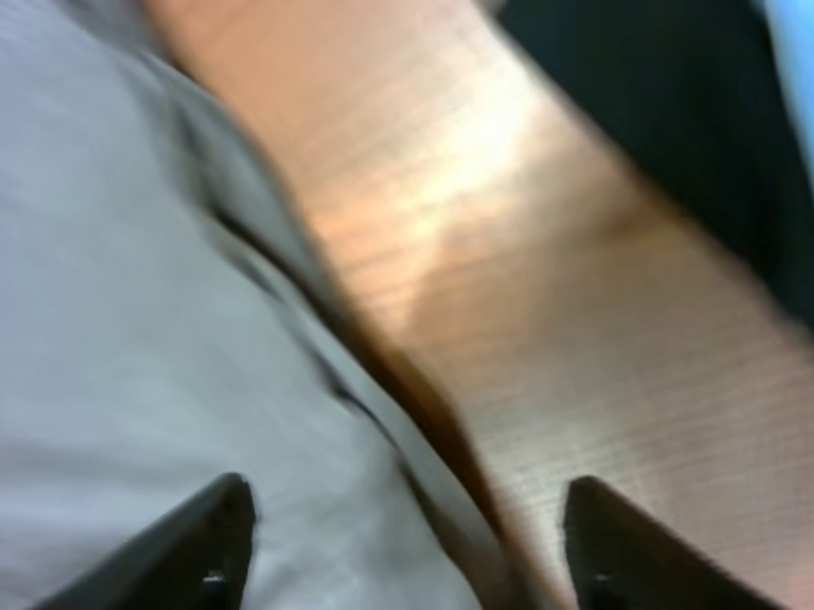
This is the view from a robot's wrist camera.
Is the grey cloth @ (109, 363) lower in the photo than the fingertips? no
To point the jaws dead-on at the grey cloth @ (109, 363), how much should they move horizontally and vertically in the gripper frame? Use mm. left: 104 mm, then down: 27 mm
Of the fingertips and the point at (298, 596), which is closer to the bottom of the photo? the point at (298, 596)
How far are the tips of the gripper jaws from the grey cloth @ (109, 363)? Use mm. 141 mm
